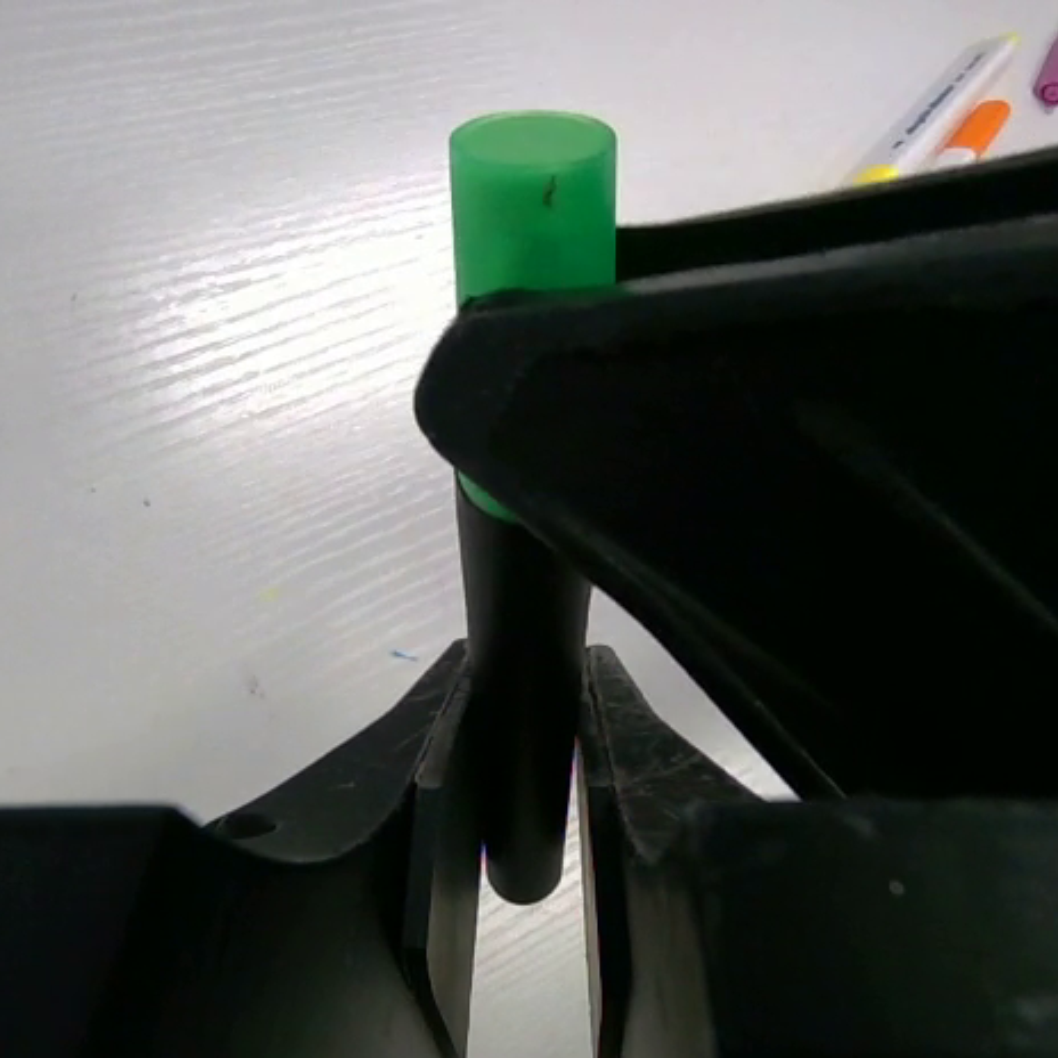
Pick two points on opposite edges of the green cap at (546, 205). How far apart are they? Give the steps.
Actual size ≈ 1.5 cm
Opposite edges: (451, 210), (613, 202)
Size in pixels = √((613 − 451)² + (210 − 202)²) = 162 px
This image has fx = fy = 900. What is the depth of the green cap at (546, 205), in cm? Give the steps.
Depth = focal length × actual size ÷ size in pixels = 900 × 1.5 ÷ 162 = 8.3 cm
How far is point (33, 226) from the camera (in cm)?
19.8
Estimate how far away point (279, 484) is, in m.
0.214
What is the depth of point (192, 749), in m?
0.200
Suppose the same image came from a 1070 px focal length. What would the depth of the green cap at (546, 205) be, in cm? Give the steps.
Depth = focal length × actual size ÷ size in pixels = 1070 × 1.5 ÷ 162 = 9.9 cm
